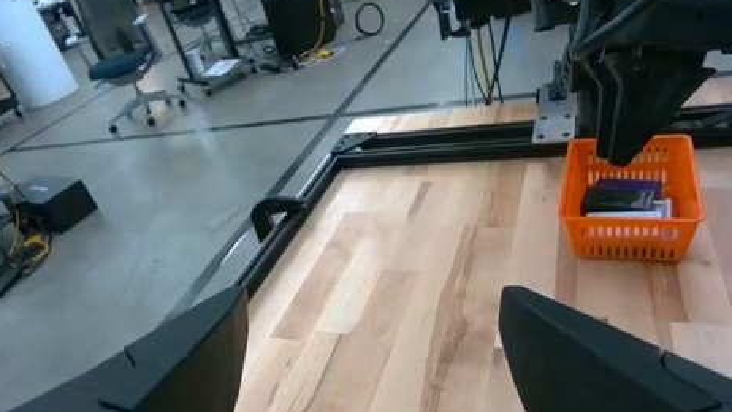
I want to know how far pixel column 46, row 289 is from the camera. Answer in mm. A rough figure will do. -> 2537
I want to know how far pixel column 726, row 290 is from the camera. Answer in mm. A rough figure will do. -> 437
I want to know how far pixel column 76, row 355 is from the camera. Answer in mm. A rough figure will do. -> 2011
